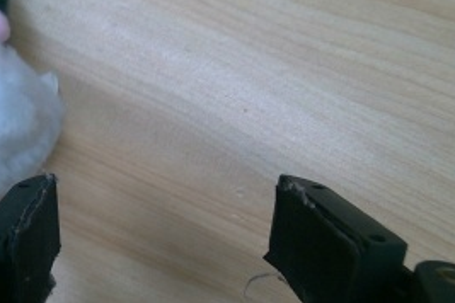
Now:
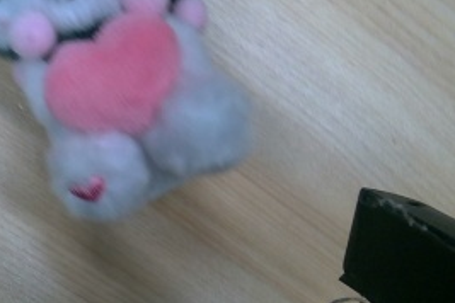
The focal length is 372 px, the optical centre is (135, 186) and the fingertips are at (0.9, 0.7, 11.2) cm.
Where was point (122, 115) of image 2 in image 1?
out of view
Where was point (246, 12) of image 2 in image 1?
[83, 26]
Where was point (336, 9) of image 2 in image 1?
[160, 8]
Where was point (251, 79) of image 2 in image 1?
[99, 81]
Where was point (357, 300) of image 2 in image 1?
[273, 275]
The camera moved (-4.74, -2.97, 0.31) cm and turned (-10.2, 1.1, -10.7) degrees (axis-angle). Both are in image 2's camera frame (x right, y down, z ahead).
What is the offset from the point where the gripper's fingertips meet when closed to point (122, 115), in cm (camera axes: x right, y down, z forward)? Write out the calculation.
In image 1: out of view, so can't triangulate
Depth by eye ≈ 8.0 cm
Right of the camera = (x - centre x) × depth / focal length = (122 - 135) × 8.0 / 372 = -0.3 cm
Down from the camera = (y - centre y) × depth / focal length = (115 - 186) × 8.0 / 372 = -1.5 cm
Offset = (right, down, depth) - fingertips = (-0.3, -1.5, 8.0) - (0.9, 0.7, 11.2) = (-1.2, -2.2, -3.2) cm
Between the fingers? no
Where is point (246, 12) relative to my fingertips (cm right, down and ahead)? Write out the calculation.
In image 1: (83, 26)
Lens distortion: small
Corrected for the turn = (83, 26) rotated by (10.2, -1.1, 10.7) degrees = (110, -69)
Disparity in x = 110 - 246 = -136 px
Pixels from centre = 110 - 135 = -25 px
Depth = (focal length × move right - pixels from centre × move ahead) / disparity = (372 × (-4.74) - (-25) × 0.31) / (-136) = (-1763.28 - (-7.75)) / (-136) = -1755.53 / (-136) = 12.9 cm
Right of the camera = (x - centre x) × depth / focal length = (246 - 135) × 12.9 / 372 = 3.8 cm
Down from the camera = (y - centre y) × depth / focal length = (12 - 186) × 12.9 / 372 = -6.0 cm
Offset = (right, down, depth) - fingertips = (3.8, -6.0, 12.9) - (0.9, 0.7, 11.2) = (2.9, -6.7, 1.7) cm
Between the fingers? no
